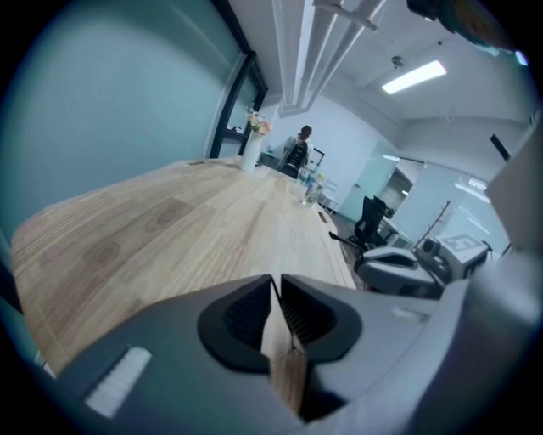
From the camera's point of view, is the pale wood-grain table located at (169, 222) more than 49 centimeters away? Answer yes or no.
No.
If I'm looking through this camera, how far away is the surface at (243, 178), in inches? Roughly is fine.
25 inches.
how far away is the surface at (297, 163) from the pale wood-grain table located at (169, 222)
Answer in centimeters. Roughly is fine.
232 centimeters.
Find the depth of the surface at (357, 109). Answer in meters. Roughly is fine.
2.52 meters.
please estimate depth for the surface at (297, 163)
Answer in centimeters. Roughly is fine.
224 centimeters.
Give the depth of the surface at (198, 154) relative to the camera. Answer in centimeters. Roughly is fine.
116 centimeters.
